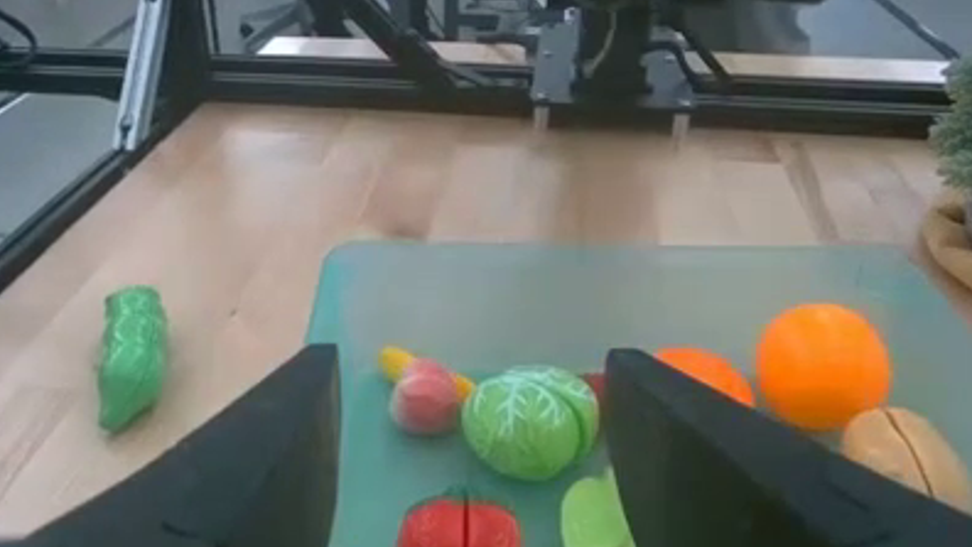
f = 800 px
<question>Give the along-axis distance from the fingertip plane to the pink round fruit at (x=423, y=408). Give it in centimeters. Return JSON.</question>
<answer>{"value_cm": 20.1}</answer>
